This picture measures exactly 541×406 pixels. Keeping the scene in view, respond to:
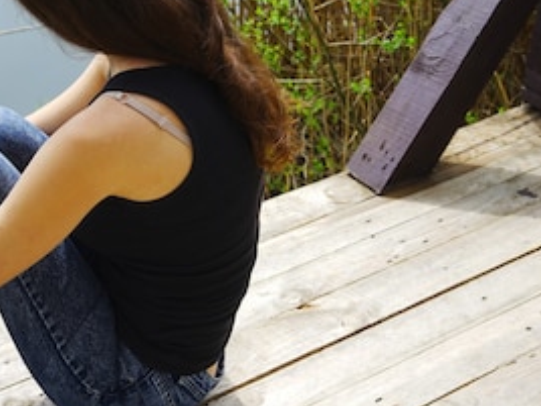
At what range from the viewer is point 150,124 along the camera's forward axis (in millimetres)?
1342

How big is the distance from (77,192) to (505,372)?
2.96 ft

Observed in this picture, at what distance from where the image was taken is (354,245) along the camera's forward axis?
7.51 feet

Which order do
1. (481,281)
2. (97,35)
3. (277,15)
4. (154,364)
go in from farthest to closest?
1. (277,15)
2. (481,281)
3. (154,364)
4. (97,35)

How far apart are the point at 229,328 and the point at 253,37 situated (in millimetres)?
1648

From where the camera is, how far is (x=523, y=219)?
7.86 feet

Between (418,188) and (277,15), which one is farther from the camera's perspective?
(277,15)

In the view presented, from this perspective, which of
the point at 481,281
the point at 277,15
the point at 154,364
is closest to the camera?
the point at 154,364

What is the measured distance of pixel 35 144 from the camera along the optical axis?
1680 millimetres

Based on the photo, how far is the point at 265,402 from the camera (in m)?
1.86

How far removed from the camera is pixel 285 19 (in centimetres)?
308

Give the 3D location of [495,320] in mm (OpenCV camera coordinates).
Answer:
(385, 200, 2082)

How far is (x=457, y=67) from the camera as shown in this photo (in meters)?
2.42

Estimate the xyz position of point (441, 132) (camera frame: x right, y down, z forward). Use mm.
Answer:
(353, -148, 2486)

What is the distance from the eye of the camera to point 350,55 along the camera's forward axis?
3.05m

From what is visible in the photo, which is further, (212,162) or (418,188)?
(418,188)

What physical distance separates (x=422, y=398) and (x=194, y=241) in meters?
0.59

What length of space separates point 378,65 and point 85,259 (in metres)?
1.72

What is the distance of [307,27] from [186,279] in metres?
1.69

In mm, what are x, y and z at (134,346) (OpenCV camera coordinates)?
(-185, 194, 1604)

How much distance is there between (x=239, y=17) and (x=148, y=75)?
1.90 m

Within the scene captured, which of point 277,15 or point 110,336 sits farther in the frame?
point 277,15

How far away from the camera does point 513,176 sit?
255 centimetres
